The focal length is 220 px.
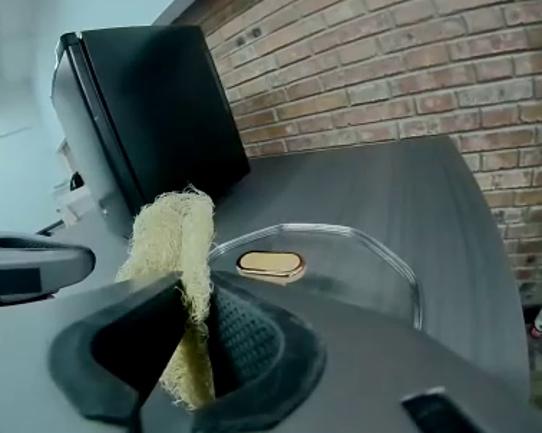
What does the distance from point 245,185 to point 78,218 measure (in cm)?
134.6

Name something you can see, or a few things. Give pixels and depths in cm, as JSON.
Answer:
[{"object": "lid", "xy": [354, 260], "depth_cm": 30.4}, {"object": "scrubber", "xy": [171, 238], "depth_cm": 11.2}]

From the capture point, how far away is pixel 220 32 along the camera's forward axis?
0.601 m

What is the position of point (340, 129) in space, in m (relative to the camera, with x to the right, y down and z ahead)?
(0.231, -0.260, 0.668)

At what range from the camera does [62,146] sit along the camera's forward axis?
2.202 metres

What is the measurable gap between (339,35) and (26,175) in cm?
451.7

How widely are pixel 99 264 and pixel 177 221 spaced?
465mm

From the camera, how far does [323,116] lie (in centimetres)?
66.6

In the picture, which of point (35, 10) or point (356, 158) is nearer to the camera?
point (356, 158)

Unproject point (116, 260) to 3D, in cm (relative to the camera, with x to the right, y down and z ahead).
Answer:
(-33.5, 11.8, 41.4)

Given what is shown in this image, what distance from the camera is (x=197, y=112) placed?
46.3cm

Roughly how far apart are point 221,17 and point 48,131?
155.81 inches

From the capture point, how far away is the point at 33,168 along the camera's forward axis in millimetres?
2151

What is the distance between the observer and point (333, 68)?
1.849 feet

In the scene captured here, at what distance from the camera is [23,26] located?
29.57 inches

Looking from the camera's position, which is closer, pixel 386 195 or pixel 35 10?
pixel 386 195

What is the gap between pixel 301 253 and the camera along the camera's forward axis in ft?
1.120

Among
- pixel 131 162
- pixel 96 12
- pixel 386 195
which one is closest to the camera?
pixel 131 162
